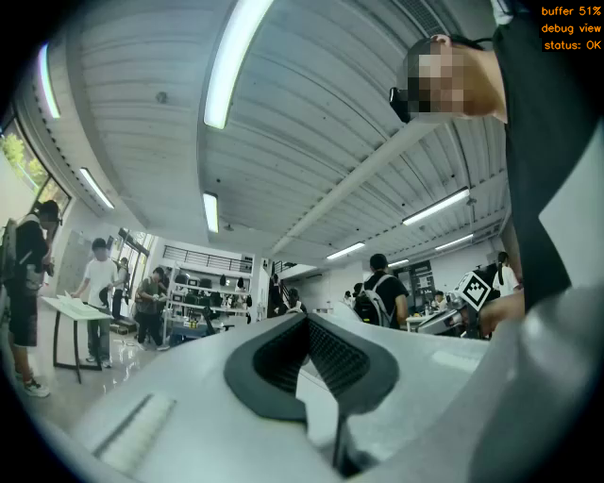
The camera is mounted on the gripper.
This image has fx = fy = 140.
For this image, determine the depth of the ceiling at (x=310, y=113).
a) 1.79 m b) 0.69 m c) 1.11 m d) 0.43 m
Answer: c
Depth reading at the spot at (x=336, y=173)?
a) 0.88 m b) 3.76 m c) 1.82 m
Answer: c
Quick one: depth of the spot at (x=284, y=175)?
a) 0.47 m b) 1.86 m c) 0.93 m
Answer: b
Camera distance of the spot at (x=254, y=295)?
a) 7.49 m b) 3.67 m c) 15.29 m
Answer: b
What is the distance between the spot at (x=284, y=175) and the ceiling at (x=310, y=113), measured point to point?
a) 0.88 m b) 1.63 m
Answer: a
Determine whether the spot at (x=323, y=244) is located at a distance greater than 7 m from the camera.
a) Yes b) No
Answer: b
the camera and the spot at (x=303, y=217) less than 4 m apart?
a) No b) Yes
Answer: b
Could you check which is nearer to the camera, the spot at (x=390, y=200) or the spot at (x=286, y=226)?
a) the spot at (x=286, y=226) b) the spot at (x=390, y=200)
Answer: b
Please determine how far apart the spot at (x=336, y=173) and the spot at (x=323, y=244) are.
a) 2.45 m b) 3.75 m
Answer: a
